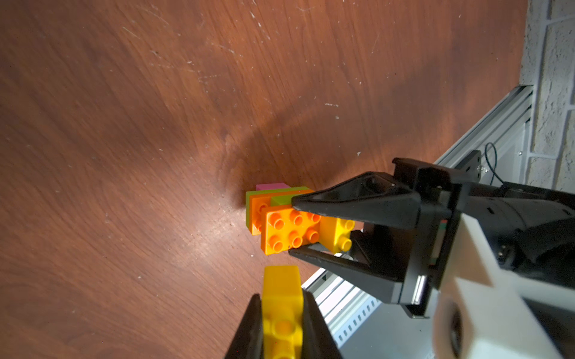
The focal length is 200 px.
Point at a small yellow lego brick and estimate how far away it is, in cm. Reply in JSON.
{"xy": [282, 296], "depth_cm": 7.1}
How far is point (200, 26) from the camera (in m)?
0.152
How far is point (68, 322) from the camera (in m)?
0.162
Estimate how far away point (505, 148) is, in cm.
41.8
